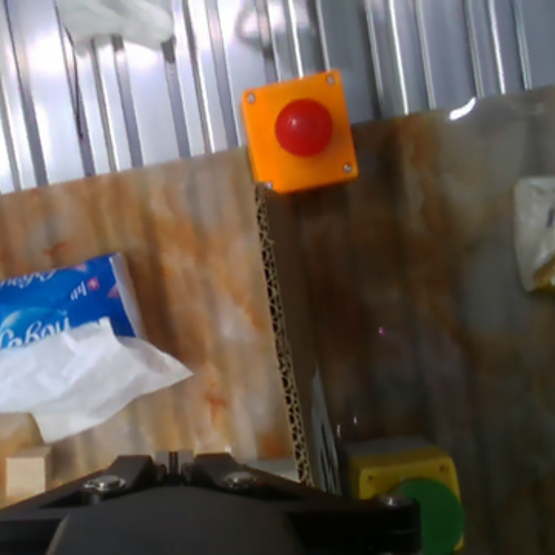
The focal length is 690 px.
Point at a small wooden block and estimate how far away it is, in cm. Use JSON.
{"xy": [30, 464], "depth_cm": 54.6}
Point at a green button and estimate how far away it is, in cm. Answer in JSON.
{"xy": [444, 517], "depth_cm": 49.1}
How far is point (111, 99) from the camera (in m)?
0.56
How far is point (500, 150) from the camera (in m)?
0.56
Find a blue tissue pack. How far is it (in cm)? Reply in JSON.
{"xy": [36, 306], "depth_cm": 52.6}
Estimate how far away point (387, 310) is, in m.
0.57
